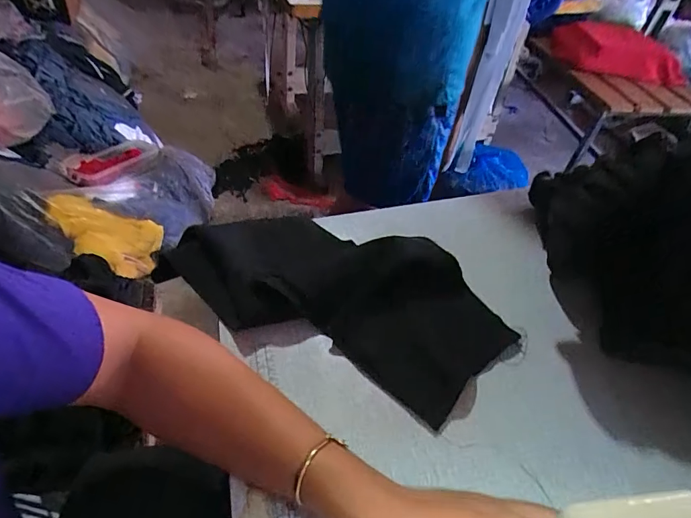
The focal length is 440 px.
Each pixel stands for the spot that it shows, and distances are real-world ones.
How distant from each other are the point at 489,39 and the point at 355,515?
1.367 m

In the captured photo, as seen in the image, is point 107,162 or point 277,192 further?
point 277,192

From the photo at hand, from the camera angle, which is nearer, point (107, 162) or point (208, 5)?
point (107, 162)

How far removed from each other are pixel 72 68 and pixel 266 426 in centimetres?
172.5

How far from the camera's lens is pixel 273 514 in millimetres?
323

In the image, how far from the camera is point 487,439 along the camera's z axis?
14.45 inches

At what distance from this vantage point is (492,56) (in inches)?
50.97

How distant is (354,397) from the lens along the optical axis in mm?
389

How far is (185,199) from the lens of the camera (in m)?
1.480

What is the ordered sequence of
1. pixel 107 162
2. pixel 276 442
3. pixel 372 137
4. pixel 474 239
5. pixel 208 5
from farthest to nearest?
pixel 208 5
pixel 107 162
pixel 372 137
pixel 474 239
pixel 276 442

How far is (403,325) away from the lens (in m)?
0.416

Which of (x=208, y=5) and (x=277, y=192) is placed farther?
(x=208, y=5)

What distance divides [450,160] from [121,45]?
5.032ft

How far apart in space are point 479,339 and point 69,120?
1.534 metres

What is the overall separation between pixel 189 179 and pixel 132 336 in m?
1.249

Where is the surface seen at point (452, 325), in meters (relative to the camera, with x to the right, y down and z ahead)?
(0.104, 0.065, 0.423)

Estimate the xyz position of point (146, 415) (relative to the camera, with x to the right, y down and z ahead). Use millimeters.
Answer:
(-148, 117, 326)

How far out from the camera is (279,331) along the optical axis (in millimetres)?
429

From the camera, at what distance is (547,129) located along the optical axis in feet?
7.762

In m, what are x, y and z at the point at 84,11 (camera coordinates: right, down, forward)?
(-1.170, -1.112, 1.958)

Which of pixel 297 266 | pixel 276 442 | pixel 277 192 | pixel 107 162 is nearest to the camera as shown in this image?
pixel 276 442

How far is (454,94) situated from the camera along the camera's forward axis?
0.814 m

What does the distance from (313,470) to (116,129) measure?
1589 mm
